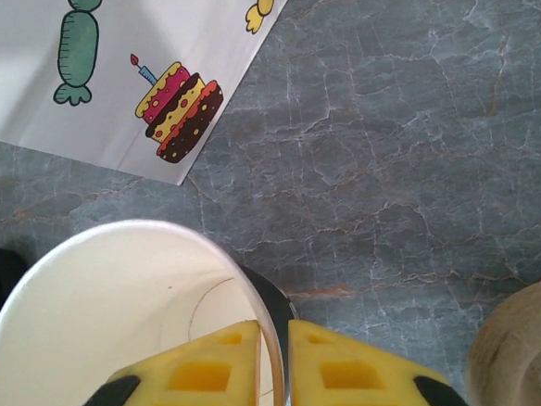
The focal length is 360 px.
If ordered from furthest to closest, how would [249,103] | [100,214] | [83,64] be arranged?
[100,214]
[249,103]
[83,64]

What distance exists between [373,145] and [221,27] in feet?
0.31

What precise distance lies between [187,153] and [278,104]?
2.32 inches

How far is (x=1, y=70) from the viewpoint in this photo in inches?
4.22

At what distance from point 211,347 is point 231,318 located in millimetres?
96

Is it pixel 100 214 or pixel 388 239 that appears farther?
pixel 100 214

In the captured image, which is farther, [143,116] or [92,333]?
[143,116]

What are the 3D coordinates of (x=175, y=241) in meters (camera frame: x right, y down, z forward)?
(-0.031, 0.013, 0.119)

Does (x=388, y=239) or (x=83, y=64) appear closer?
(x=83, y=64)

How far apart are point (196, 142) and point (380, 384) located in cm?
17.0

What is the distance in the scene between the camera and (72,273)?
4.49 inches

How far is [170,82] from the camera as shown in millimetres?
165

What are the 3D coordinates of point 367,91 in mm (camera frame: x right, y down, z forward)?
(51, -59, 190)

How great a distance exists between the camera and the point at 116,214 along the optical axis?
9.20 inches

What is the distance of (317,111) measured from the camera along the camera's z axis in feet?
0.65

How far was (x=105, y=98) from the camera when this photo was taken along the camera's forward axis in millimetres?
142

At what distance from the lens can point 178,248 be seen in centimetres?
12.6

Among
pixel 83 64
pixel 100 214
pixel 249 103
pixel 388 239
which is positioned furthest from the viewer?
pixel 100 214

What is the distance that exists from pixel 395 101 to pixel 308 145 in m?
0.05

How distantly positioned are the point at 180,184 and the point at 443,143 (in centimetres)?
14.8

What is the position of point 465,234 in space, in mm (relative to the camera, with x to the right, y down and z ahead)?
(92, 15, 169)

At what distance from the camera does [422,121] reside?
180mm

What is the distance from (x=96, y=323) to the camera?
12.7 cm
